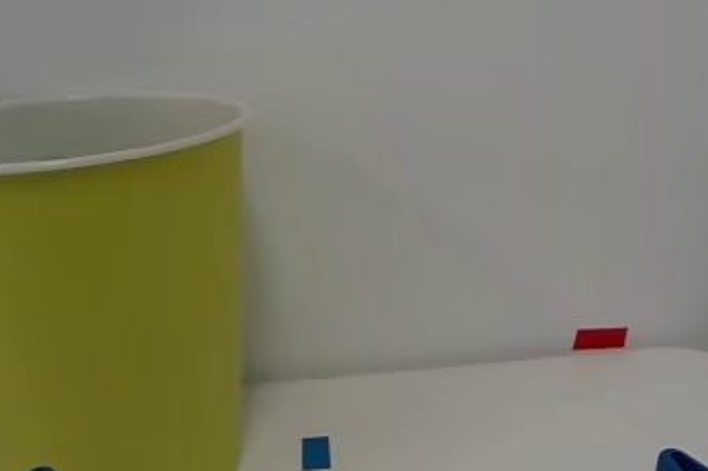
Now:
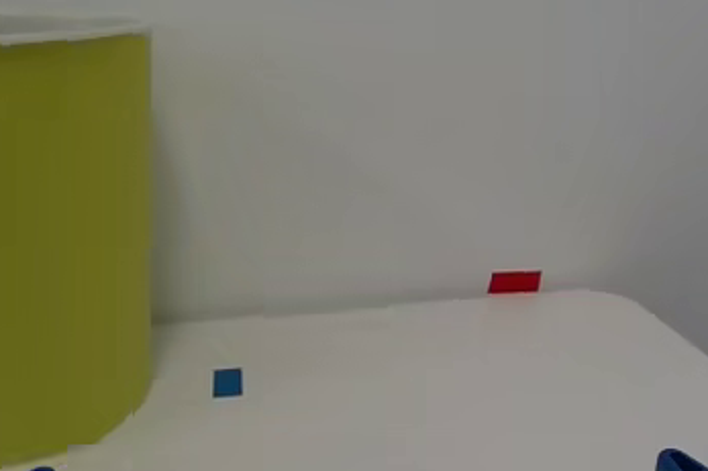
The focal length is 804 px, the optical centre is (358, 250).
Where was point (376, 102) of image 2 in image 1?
[458, 167]
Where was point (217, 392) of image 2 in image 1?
[306, 464]
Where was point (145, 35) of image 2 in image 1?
[236, 134]
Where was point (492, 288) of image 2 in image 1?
[577, 345]
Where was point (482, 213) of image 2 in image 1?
[566, 271]
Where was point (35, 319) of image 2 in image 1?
[134, 410]
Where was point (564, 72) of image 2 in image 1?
[651, 130]
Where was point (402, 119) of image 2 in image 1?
[485, 182]
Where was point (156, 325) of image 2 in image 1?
[243, 385]
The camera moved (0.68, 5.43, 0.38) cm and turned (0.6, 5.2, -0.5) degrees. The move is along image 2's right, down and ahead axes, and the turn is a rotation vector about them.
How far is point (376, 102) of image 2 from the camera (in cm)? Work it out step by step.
Same point in image 1: (458, 167)
Lens distortion: small
Without the rotation = (458, 167) rotated by (-0.6, -5.2, 0.5) degrees = (385, 177)
Shift in y = 177 − 102 = 75 px
Pixels from centre = 177 − 250 = -73 px
Depth = (focal length × move down − pixels from centre × move ahead) / shift = (804 × 5.43 − (-73) × 0.38) / 75 = (4365.72 − (-27.74)) / 75 = 4393.46 / 75 = 58.6 cm
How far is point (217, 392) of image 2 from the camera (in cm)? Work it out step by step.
Same point in image 1: (306, 464)
Lens distortion: small
Without the rotation = (306, 464) rotated by (-0.6, -5.2, 0.5) degrees = (230, 474)
Shift in y = 474 − 392 = 82 px
Pixels from centre = 474 − 250 = 224 px
Depth = (focal length × move down − pixels from centre × move ahead) / shift = (804 × 5.43 − 224 × 0.38) / 82 = (4365.72 − 85.12) / 82 = 4280.6 / 82 = 52.2 cm
